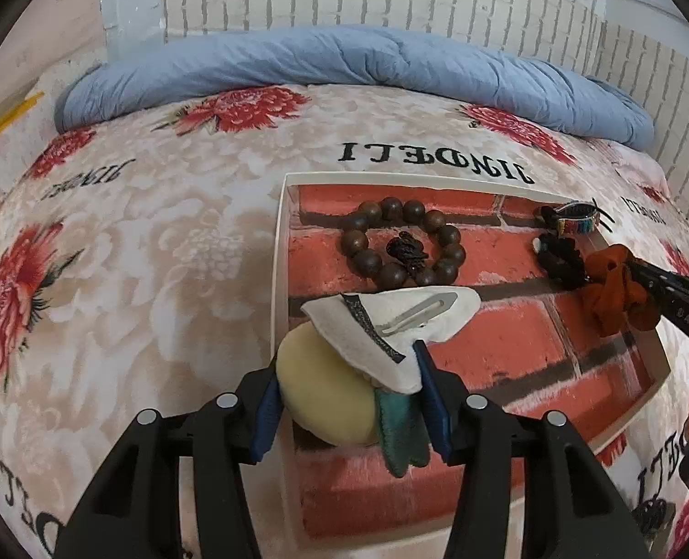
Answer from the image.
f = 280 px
Query: Guess how far point (471, 362) is from the lens. [mm] Return JSON.
Result: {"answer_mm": 157}
Query: Guess how far point (417, 365) is from the lens. [mm] Return JSON.
Result: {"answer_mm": 94}
Query: Guess how far point (515, 421) is from the lens. [mm] Return JSON.
Result: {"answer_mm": 64}
Query: Guess how far point (243, 99) is from the lens. [mm] Return JSON.
Result: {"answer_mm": 439}
Query: Guess how far point (317, 261) is from the lens. [mm] Return JSON.
Result: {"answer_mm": 198}
Query: Guess how far point (409, 333) is from the lens. [mm] Return JSON.
Result: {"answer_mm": 118}
Query: Is the camera more than 400 mm away from point (267, 305)? Return JSON.
Result: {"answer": false}
Query: Calculate the distance from point (417, 365) to point (243, 99). [mm] Return JSON.
Result: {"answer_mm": 557}
